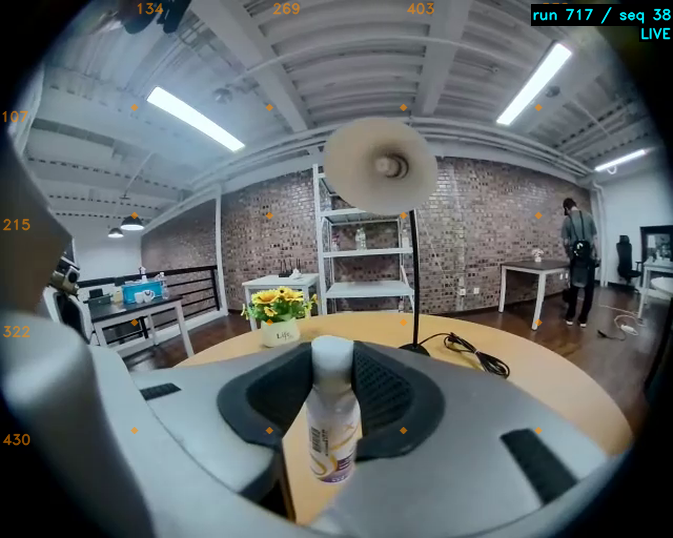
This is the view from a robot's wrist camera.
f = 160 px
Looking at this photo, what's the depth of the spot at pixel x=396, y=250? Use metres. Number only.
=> 1.50
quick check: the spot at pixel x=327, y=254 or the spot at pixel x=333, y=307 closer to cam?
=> spot at pixel x=327, y=254
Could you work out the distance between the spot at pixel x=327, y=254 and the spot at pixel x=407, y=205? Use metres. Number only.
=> 1.41
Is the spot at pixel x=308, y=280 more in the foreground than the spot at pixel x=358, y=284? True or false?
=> true
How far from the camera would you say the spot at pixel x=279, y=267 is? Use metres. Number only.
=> 2.51
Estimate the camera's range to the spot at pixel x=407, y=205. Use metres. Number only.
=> 0.22
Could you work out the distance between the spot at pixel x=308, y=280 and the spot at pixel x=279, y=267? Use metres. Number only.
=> 0.99
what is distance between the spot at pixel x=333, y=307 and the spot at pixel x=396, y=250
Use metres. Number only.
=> 1.24
